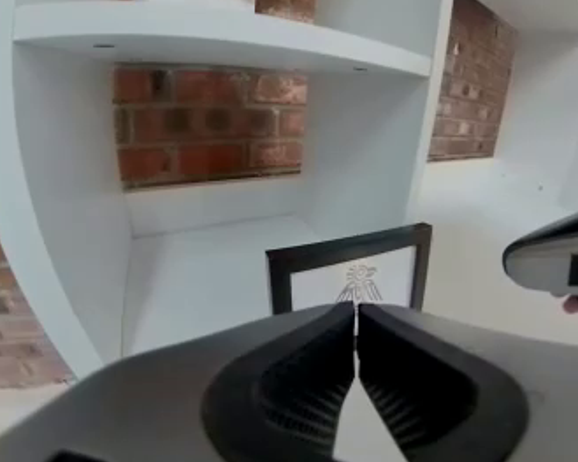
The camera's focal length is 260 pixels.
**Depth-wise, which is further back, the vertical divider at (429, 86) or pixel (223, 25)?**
the vertical divider at (429, 86)

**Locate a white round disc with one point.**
no white round disc in this image

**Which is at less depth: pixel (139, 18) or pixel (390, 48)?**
pixel (139, 18)

